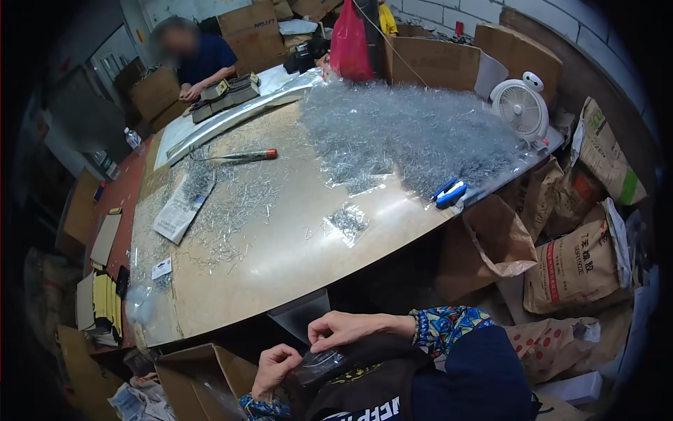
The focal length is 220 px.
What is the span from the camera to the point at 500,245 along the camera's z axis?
0.786 metres

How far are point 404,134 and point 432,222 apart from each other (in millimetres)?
254

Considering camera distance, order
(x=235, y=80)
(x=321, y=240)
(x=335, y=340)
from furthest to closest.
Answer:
1. (x=235, y=80)
2. (x=321, y=240)
3. (x=335, y=340)

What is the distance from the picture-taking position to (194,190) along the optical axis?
56.2 centimetres

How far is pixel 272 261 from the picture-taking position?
472 mm

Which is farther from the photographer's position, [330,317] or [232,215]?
[232,215]

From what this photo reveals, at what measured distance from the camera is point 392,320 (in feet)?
1.099

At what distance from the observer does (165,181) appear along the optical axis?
64.7cm

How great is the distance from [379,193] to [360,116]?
254mm

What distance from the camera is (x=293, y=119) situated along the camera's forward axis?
2.335ft

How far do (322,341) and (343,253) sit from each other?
0.654ft

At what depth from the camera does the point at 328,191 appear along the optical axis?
0.547 m

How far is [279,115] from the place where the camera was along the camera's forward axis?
735mm

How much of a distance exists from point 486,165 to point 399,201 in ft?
0.966

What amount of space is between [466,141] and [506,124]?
0.912 ft

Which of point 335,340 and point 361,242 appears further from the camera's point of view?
point 361,242

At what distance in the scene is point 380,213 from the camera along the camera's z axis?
0.504 metres

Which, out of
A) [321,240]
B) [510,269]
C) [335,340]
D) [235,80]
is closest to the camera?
[335,340]

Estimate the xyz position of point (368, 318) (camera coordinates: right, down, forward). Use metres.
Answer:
(0.050, 0.174, 0.337)

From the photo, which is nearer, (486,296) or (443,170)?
(443,170)

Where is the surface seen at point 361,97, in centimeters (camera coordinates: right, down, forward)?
(7.6, -39.9, 64.7)

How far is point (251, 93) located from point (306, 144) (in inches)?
18.18

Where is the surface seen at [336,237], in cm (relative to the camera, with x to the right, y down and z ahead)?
(-0.7, 4.8, 48.6)
